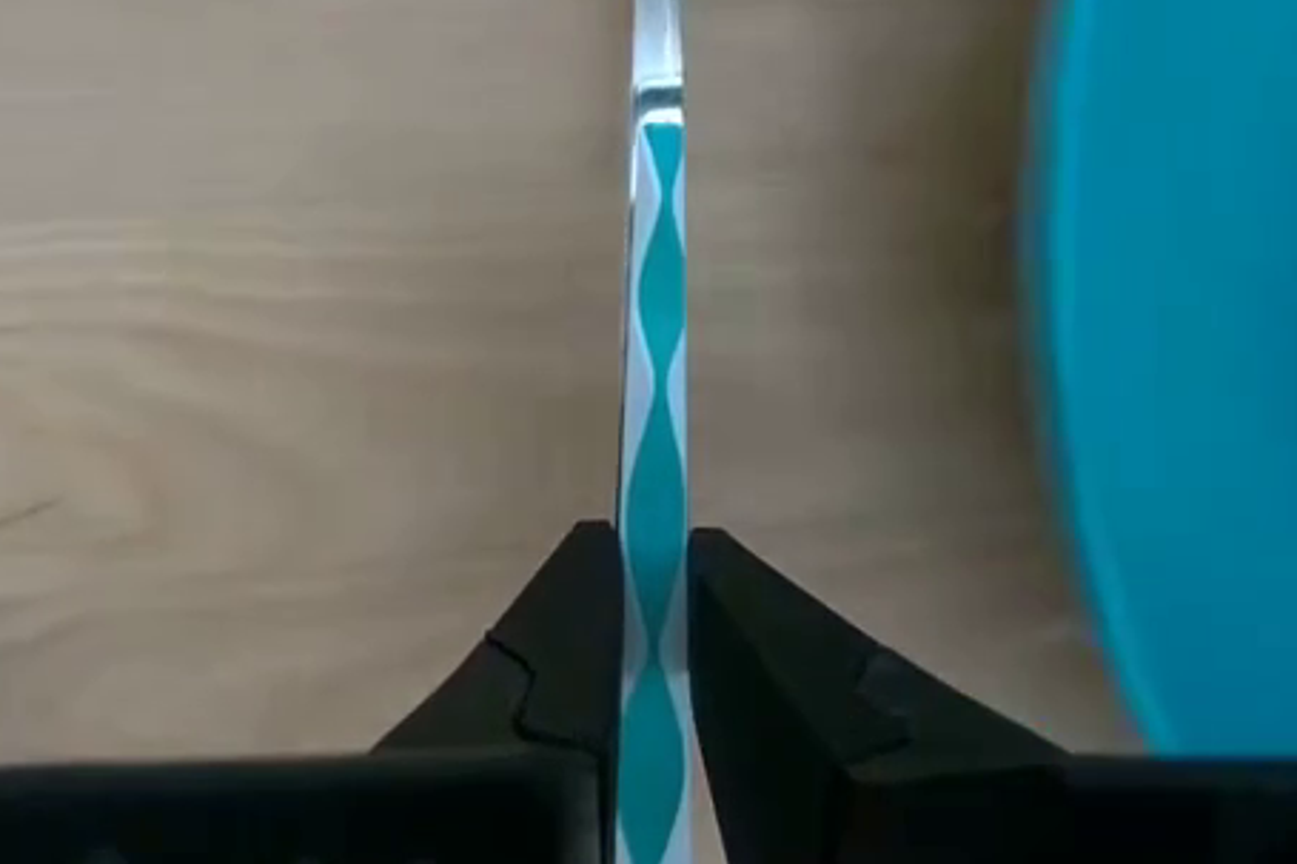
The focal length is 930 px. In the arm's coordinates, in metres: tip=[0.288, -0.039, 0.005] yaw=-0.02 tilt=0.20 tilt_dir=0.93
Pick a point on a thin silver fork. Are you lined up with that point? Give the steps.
Thin silver fork: pixel (657, 323)
Where the gripper would land: (647, 547)
Gap right in the image ≈ 0.000 m
Gap up in the image ≈ 0.029 m
Image right, in the arm's axes = (cos(yaw), sin(yaw)) = (cos(-0.02), sin(-0.02)) = (1.000, -0.020)
Image up, in the arm's axes = (-sin(yaw), cos(yaw)) = (0.020, 1.000)
Move = gap right * image right + gap up * image up = 0.000 * (1.000, -0.020) + 0.029 * (0.020, 1.000) = (0.001, 0.029) m
Goal = tip + move = (0.288, -0.039) + (0.001, 0.029) = (0.289, -0.010) m
Length of the move = sqrt(0.001^2 + 0.029^2) = 0.029 m
Lined up (within 0.02 m)? 0.029 >= 0.02, so no
